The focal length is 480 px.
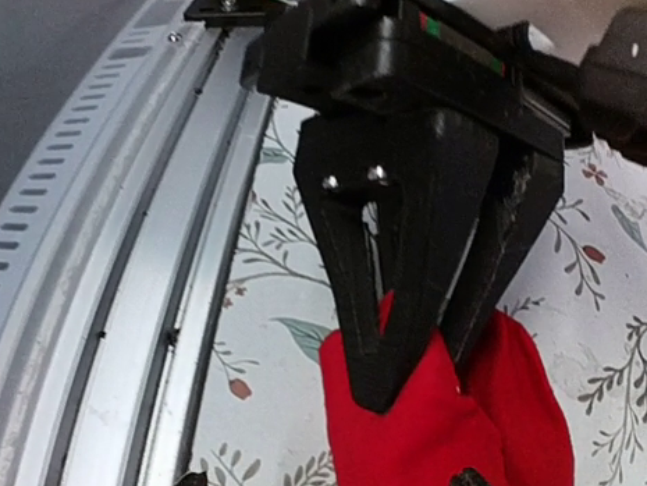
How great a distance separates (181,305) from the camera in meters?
0.17

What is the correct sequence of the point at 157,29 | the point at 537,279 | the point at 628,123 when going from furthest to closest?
the point at 157,29 > the point at 537,279 > the point at 628,123

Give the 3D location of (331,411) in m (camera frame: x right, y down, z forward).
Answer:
(0.002, 0.050, 0.134)

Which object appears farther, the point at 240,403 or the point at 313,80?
the point at 240,403

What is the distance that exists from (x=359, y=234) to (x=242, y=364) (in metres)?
0.06

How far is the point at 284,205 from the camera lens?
0.20 meters

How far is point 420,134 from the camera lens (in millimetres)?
103

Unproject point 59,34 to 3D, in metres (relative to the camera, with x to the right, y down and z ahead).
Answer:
(-0.211, -0.167, 0.314)

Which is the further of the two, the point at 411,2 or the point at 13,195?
the point at 13,195

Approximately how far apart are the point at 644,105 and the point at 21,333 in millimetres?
207

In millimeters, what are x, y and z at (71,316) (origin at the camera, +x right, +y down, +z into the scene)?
(-99, 29, 166)

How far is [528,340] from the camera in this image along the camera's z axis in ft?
0.45

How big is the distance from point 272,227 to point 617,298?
0.15 meters

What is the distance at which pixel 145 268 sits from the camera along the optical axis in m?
0.18

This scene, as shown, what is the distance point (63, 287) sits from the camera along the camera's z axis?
174mm

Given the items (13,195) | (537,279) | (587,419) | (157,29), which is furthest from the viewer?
(157,29)

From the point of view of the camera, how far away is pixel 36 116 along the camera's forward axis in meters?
0.25

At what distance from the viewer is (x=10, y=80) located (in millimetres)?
276

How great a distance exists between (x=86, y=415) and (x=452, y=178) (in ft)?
0.46

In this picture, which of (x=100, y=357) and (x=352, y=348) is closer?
(x=352, y=348)

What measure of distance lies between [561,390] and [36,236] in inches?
8.90

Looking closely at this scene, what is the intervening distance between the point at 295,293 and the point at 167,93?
15.0 centimetres

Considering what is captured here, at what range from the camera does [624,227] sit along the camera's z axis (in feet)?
0.63
